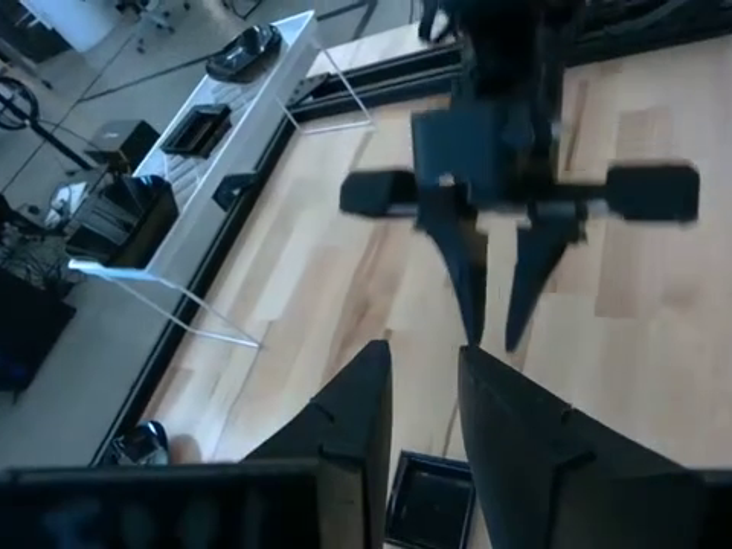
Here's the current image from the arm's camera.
The estimated depth of the spot at (209, 121) from the camera is 20 inches.
The spot at (510, 430) lies at a distance from the spot at (98, 327) of about 106 inches.
Between the spot at (55, 351) and the spot at (386, 136), the one that comes first in depth is the spot at (386, 136).
Depth comparison of the spot at (11, 285) and the spot at (519, 526): the farther is the spot at (11, 285).
Along the camera's viewing axis, the spot at (510, 430) is 3 inches out.
Looking through the camera, the spot at (98, 327) is about 95 inches away.
